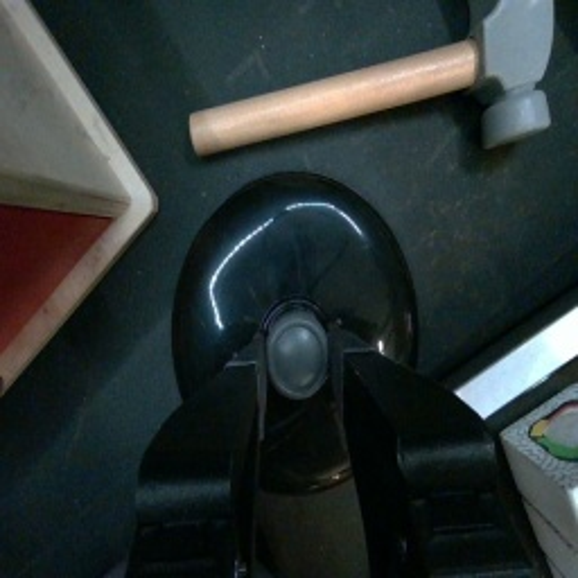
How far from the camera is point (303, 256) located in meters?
0.152

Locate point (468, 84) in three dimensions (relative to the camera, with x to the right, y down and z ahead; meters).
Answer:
(0.079, -0.069, 0.155)

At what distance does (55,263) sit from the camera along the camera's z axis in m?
0.148

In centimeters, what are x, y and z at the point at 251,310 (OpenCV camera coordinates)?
(-1.6, 0.6, 15.2)

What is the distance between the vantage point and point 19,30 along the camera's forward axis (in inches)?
6.39

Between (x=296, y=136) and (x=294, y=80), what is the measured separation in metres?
0.020

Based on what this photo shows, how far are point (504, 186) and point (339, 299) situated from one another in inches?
3.75

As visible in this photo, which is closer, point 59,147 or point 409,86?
point 59,147

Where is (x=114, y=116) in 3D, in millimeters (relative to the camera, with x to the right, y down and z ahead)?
(-86, -64, 171)

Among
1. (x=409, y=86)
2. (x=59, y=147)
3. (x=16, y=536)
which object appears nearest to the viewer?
(x=59, y=147)

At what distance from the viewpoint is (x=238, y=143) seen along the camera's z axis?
0.161 metres

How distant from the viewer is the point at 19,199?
0.100m

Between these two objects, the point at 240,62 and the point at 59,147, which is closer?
the point at 59,147

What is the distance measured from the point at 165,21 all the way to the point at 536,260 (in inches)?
7.92

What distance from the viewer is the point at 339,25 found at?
6.56 inches

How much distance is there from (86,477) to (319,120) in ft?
0.588

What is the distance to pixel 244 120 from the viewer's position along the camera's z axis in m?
0.157

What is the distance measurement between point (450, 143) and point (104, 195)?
0.516ft

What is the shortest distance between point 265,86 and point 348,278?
80 millimetres

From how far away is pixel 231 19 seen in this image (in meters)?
0.167

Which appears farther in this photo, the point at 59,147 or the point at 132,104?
the point at 132,104

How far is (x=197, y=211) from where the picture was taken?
174 mm

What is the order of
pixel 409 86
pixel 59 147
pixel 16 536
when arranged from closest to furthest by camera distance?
pixel 59 147 < pixel 409 86 < pixel 16 536
